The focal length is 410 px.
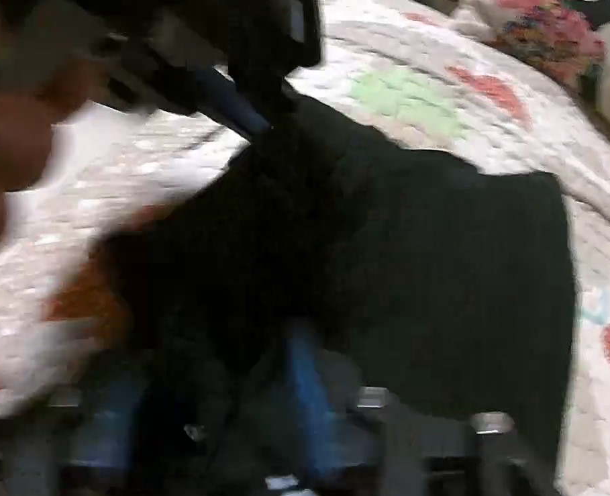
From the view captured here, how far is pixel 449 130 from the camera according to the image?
29.6 centimetres

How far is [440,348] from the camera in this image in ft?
0.43

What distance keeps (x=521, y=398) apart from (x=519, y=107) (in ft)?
1.05

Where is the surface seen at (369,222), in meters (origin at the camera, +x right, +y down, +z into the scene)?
(0.024, -0.009, 0.152)

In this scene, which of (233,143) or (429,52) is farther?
(429,52)

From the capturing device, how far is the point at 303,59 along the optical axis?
134 millimetres

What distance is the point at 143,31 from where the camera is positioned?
8.4cm

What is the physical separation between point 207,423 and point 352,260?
0.236ft

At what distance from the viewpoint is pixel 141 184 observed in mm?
216

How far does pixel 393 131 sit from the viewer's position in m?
0.27

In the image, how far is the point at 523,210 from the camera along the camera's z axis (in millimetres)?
177

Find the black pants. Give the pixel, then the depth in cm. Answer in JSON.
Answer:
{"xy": [419, 237], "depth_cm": 15.2}

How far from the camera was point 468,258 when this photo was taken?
0.15 metres

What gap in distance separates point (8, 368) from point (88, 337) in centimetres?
4.1

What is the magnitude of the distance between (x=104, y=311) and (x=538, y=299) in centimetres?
18.5

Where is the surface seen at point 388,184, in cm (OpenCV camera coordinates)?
(3.3, -2.4, 16.0)

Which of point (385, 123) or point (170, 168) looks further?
point (385, 123)

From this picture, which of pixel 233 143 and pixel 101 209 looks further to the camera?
pixel 233 143
